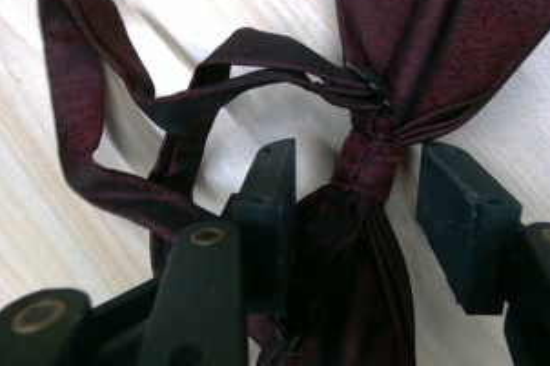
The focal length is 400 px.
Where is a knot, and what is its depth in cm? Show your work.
Location: (368, 161)
Edges: (338, 156), (394, 175)
Size in pixels = √((394 - 338)² + (175 - 156)²) = 59 px
True size ≈ 1.3 cm
Distance = focal length · true size / size in pixels = 400 · 1.3 / 59 = 8.8 cm
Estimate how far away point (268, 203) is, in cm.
7.1
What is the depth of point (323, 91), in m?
0.09
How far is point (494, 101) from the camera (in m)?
0.11
